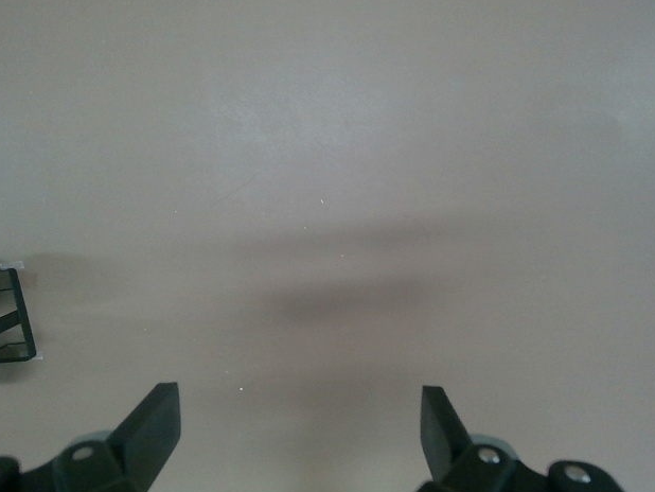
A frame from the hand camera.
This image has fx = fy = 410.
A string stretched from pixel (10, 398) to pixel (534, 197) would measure 80.2 cm.
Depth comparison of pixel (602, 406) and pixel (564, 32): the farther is pixel (602, 406).
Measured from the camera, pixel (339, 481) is 63.6 cm away.
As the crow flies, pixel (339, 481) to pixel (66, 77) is 68.9 cm.
